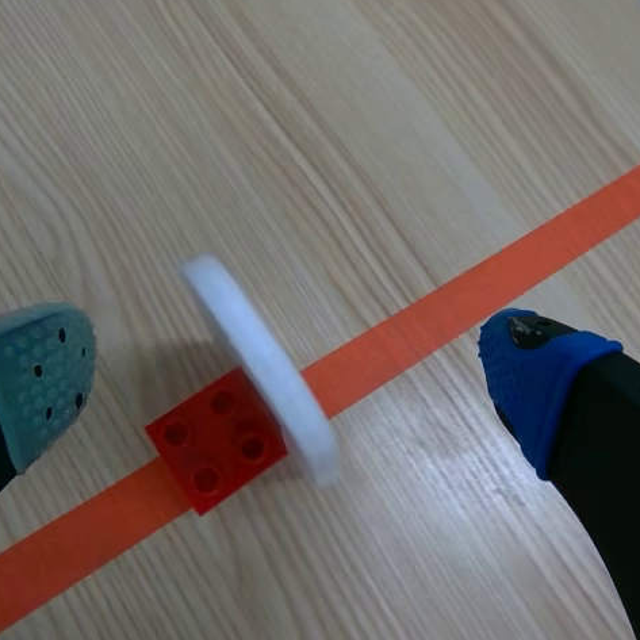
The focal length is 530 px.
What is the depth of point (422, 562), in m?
0.188
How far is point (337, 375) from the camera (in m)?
0.203
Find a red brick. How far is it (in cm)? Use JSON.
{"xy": [217, 440], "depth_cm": 16.8}
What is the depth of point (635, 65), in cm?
28.5
